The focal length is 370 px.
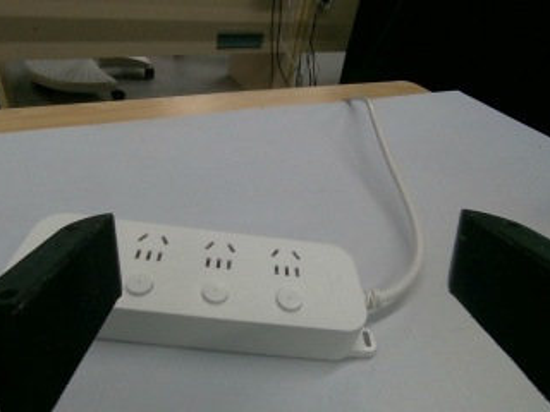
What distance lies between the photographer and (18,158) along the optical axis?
30.7 centimetres

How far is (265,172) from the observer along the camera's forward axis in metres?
0.36

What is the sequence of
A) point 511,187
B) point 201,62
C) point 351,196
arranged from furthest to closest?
point 201,62 → point 511,187 → point 351,196

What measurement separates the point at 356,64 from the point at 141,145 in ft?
4.77

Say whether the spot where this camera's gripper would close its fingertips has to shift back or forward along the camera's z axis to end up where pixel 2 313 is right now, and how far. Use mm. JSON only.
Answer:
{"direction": "back", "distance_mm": 59}

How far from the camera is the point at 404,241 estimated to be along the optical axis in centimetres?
32.1

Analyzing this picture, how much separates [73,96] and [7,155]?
1543 mm

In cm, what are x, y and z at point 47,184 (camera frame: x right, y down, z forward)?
(-18.6, -1.8, 28.9)

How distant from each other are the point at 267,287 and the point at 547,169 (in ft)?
1.46

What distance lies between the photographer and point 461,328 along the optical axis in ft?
0.85

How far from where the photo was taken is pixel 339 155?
0.41 meters

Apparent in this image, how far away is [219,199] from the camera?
0.32 m

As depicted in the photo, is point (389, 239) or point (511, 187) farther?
point (511, 187)

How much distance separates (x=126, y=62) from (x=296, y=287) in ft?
6.50

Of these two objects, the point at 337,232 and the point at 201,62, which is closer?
the point at 337,232

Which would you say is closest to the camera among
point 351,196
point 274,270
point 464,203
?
point 274,270

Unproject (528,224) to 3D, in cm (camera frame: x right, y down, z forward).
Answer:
(24.5, 1.7, 37.9)

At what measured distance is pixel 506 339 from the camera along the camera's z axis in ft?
0.28

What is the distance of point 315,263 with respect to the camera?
0.24m

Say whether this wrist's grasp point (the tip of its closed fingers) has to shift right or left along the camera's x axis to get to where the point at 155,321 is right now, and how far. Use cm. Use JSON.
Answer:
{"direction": "left", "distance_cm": 6.3}

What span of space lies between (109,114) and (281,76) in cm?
139.0

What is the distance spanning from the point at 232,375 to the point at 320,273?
7.7cm

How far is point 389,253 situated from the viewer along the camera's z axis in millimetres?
306

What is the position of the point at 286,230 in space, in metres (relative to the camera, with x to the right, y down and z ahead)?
(0.008, 0.020, 0.302)

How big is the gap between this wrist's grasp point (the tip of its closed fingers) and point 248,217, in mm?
193

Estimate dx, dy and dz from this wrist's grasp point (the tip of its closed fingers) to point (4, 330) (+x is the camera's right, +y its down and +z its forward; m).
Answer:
(-0.044, 0.012, -0.058)

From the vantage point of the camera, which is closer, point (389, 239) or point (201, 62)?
point (389, 239)
